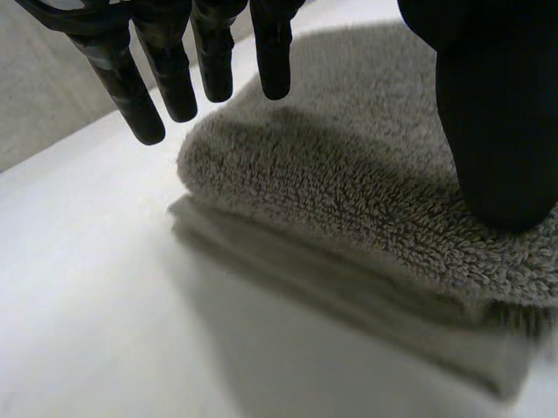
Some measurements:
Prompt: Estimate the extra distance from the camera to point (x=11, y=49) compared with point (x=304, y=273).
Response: Roughly 35.2 centimeters farther from the camera.

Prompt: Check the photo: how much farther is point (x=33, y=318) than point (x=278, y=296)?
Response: About 4.9 centimeters.

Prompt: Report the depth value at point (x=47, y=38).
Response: Point (x=47, y=38) sits about 53.6 centimeters away.

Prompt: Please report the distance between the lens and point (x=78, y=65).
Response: Somewhere near 57.0 centimeters.

